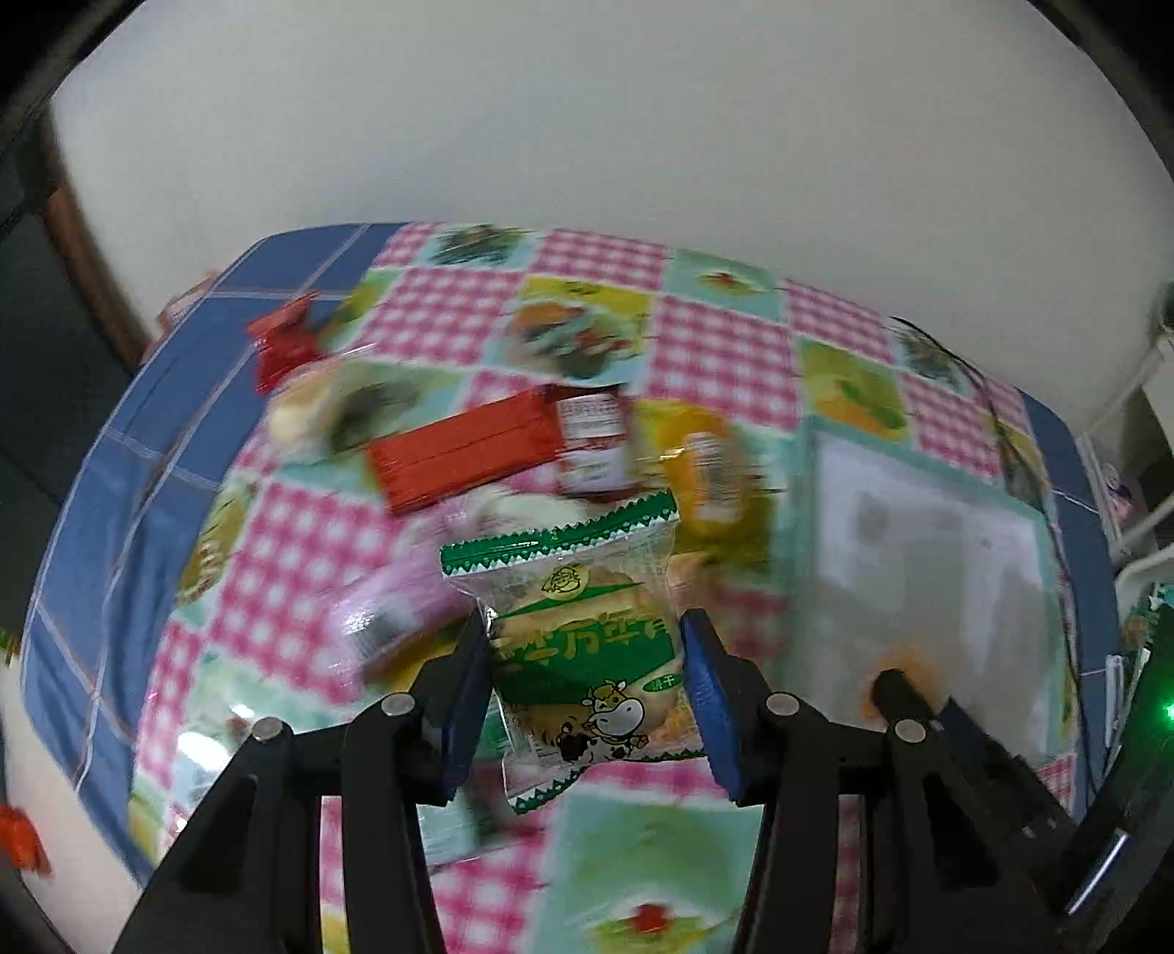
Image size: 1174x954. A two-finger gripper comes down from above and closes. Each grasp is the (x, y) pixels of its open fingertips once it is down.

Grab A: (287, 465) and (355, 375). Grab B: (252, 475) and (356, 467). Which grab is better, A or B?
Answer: A

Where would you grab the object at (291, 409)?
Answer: [[266, 444], [371, 387]]

